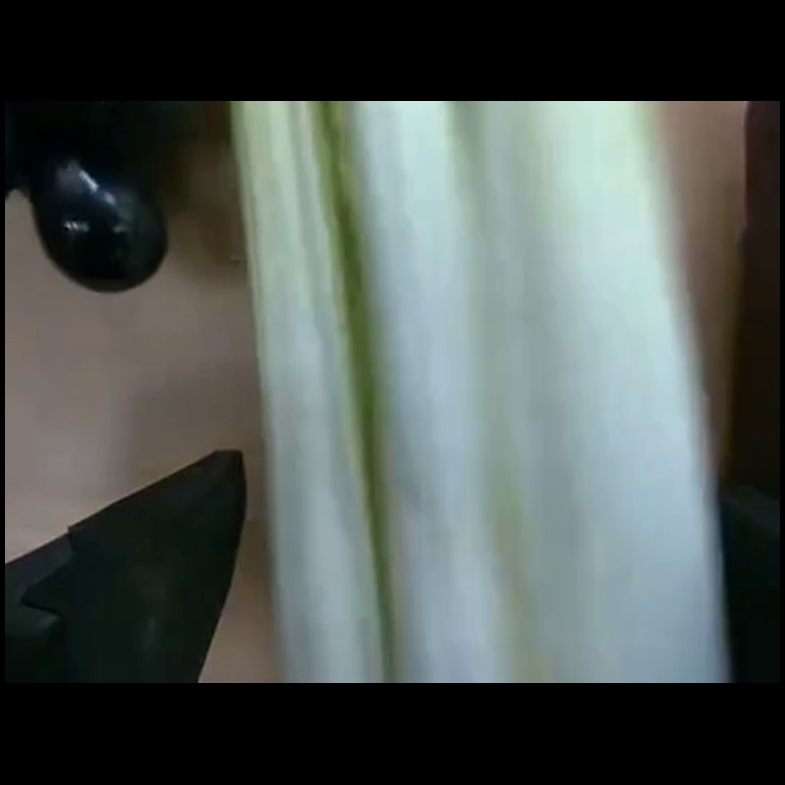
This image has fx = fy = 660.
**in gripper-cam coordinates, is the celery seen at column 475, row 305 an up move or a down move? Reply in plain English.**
In the wrist camera frame, the gripper points at the celery seen at column 475, row 305 by going up.

